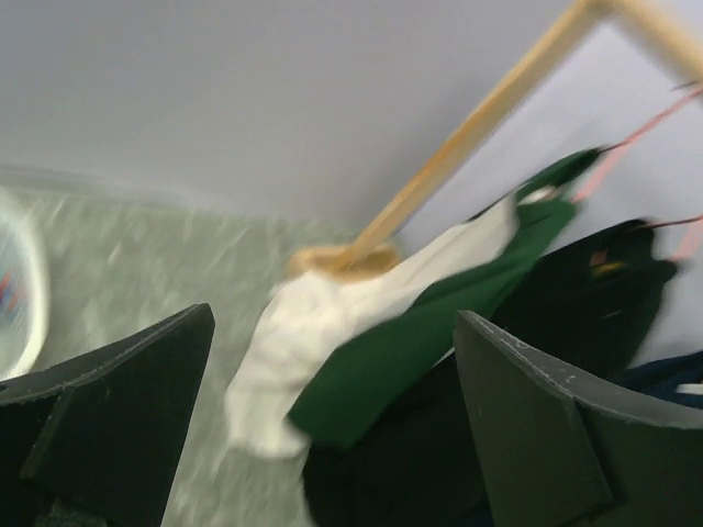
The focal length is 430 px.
**Question:** Find how much deeper the spot at pixel (323,148) is than the spot at pixel (80,411) in this image. Report lengths in inches. Roughly is fine. Digits only.
**Answer:** 25

**Question:** How far is the spot at pixel (80,411) to the spot at pixel (80,250)? Report lengths in inches. Roughly is fine. Digits only.
**Answer:** 22

**Question:** Camera-to-spot at pixel (480,186) range? Report lengths in inches. Roughly is fine. Digits only.
**Answer:** 34

**Question:** Kindly provide the distance between the spot at pixel (480,186) and the spot at pixel (676,240). Report lengths in inches. Roughly is fine. Digits only.
**Answer:** 14

**Question:** Less than 32 inches from the camera: is that where the spot at pixel (258,68) is?
**Answer:** yes

**Question:** How far away does the spot at pixel (345,147) sit from the point where this was shot? Report lengths in inches. Roughly is fine. Digits only.
**Answer:** 29

